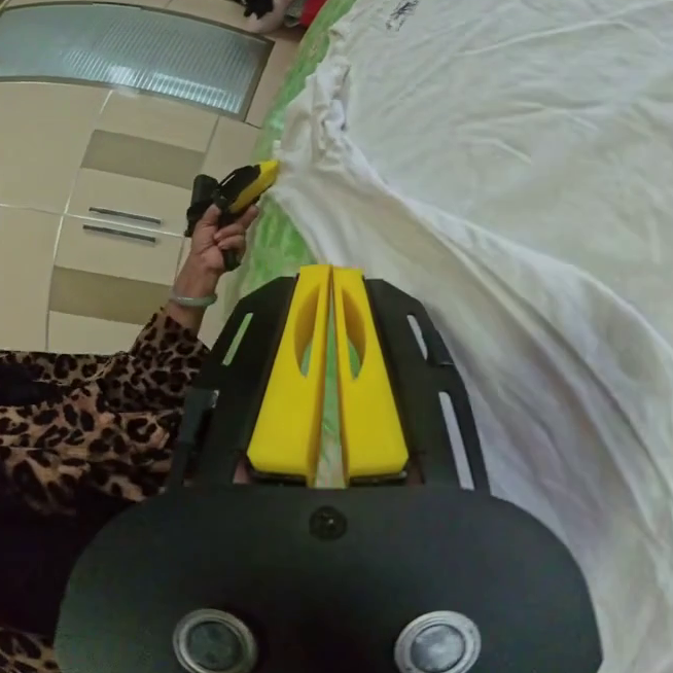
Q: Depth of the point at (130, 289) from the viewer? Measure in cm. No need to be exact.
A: 77 centimeters
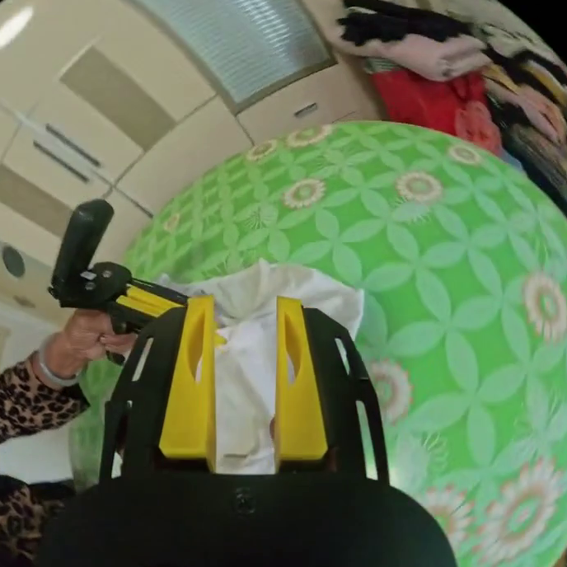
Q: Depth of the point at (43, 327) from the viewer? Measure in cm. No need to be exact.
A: 135 centimeters
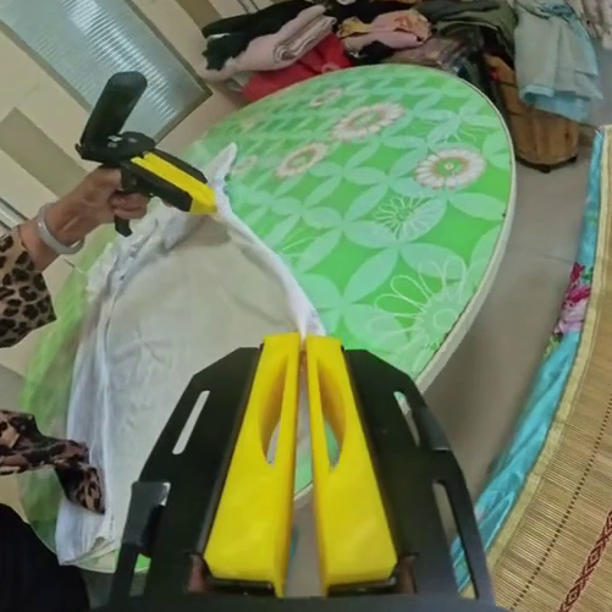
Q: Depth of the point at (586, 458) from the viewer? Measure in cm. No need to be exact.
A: 37 centimeters
